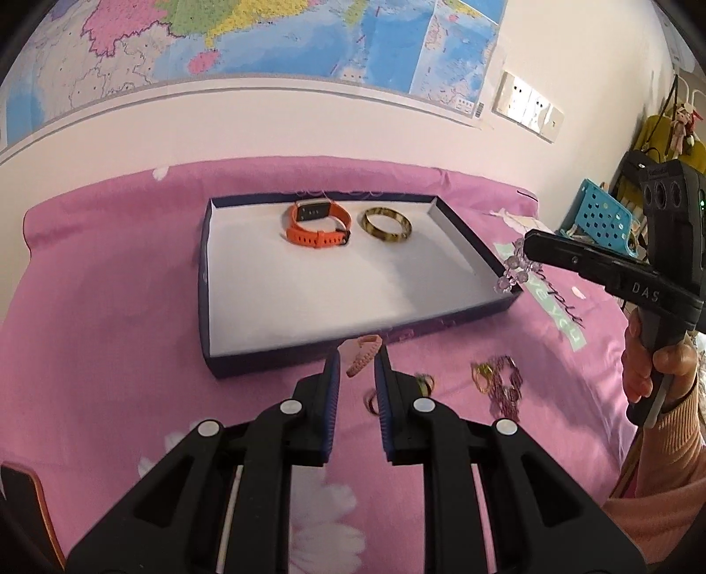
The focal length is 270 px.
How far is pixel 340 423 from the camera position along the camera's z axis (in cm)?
15.9

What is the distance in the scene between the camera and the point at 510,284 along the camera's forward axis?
0.174 m

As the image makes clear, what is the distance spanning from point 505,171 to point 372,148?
331 millimetres

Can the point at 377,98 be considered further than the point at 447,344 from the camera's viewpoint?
Yes

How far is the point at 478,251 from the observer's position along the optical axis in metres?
0.306

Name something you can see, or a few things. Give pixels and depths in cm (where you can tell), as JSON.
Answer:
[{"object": "tortoiseshell bangle", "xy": [387, 225]}, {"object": "orange watch", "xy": [318, 223], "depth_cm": 29.8}, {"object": "navy tray", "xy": [274, 364], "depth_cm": 16.8}, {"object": "small pink bracelet", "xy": [362, 353]}, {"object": "pink bedspread", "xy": [110, 309]}]

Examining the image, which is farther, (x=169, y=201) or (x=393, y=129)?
(x=393, y=129)

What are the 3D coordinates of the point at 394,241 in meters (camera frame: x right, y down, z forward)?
(0.045, -0.050, 0.305)

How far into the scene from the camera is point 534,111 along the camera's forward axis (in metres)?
0.379

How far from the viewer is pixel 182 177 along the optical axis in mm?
267

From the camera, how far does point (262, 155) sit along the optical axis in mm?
314

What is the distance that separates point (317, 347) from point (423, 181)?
1.148 feet

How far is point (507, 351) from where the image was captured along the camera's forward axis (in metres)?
0.230

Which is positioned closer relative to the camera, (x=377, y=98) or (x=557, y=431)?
(x=557, y=431)

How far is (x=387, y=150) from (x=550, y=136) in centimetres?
43.8

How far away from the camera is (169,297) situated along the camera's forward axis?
7.53 inches

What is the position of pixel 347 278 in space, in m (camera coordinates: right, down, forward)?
(-0.007, -0.006, 0.249)

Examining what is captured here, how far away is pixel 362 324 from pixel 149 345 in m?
0.173
